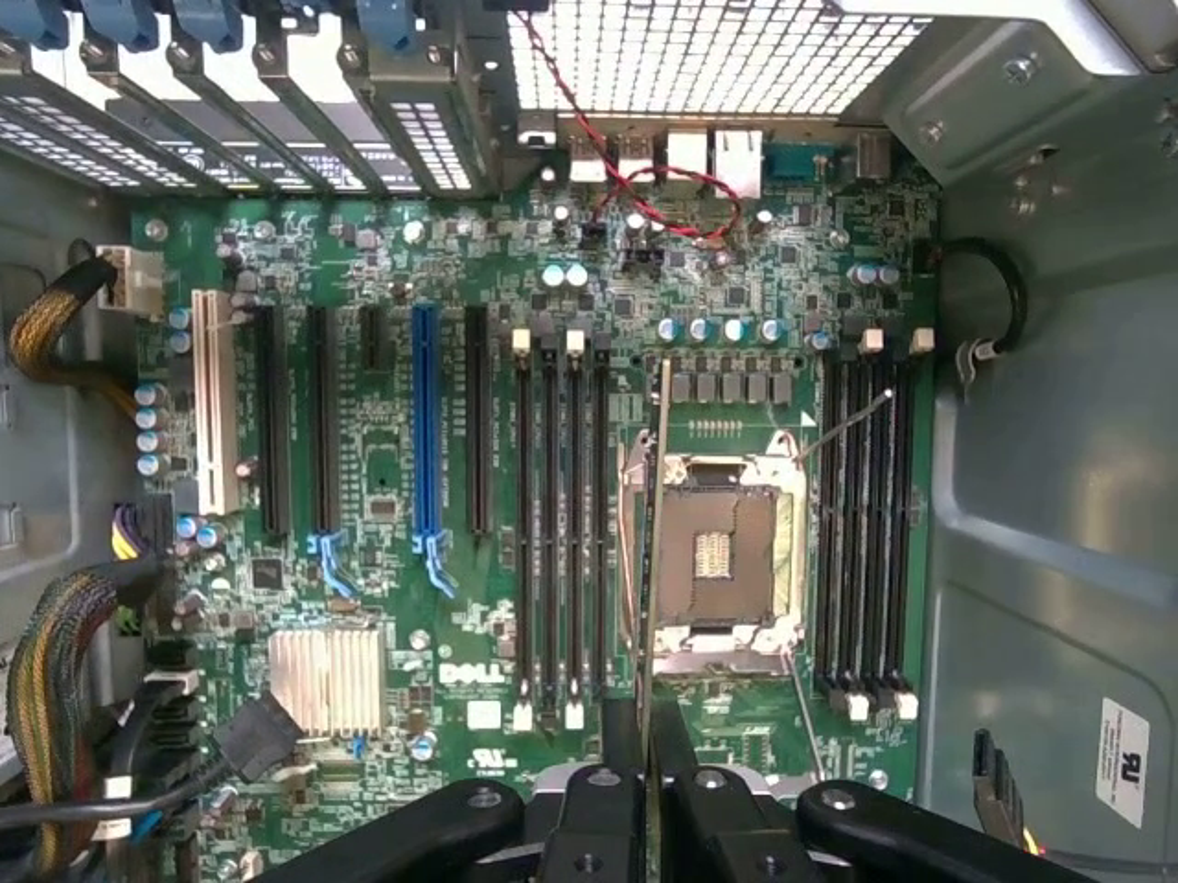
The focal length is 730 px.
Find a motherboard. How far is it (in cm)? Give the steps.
Position in the image: (402, 396)
Opposite edges: (170, 541), (927, 502)
Size in pixels = sqrt((927 - 170)^2 + (541 - 502)^2) = 758 px
True size: about 31.5 cm
Distance = focal length * true size / size in pixels = 730 * 31.5 / 758 = 30.3 cm
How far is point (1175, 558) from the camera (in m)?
0.183
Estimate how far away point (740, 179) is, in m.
0.264
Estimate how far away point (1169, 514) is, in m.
0.185
